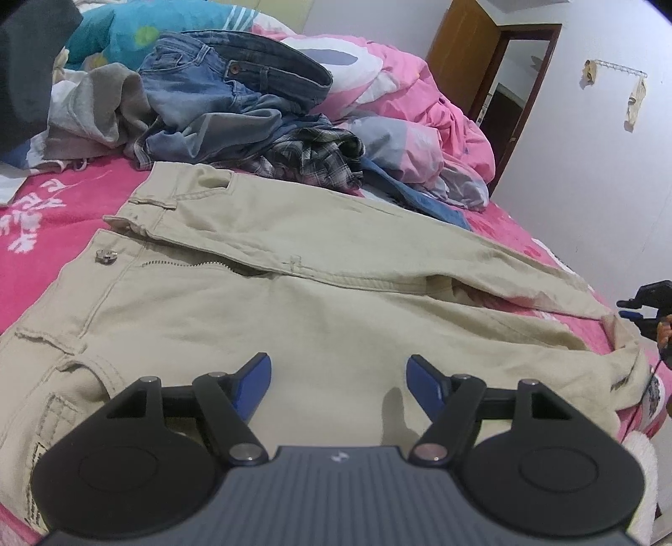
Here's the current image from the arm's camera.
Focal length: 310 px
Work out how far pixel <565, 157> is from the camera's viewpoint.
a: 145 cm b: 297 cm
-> a
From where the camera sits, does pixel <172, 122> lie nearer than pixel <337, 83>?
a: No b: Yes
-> b
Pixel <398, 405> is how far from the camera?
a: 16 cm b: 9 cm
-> a
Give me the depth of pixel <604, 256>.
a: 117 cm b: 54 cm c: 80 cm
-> a
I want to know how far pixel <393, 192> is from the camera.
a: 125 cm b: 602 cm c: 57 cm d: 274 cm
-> c
